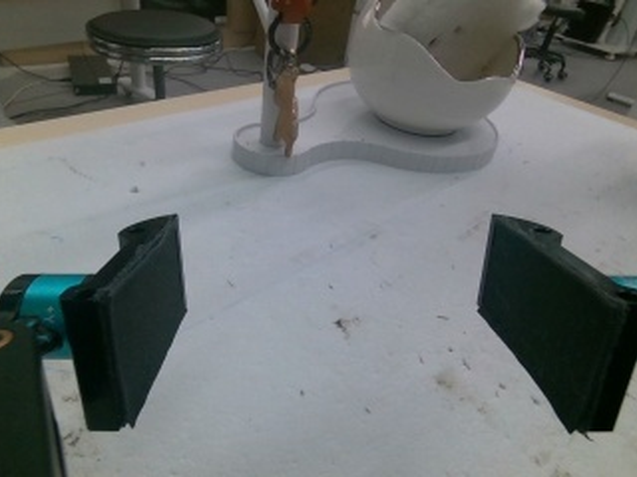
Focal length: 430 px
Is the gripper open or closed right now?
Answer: The gripper is open, with a wide gap between its two jaws.
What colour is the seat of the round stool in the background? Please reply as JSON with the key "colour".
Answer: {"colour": "black"}
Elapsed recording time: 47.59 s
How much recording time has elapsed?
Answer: 47.59 s
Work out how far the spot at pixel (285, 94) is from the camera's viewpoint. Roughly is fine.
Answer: 29 centimetres.
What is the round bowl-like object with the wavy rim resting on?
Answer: It is resting on a curvy, light grey base on the table.
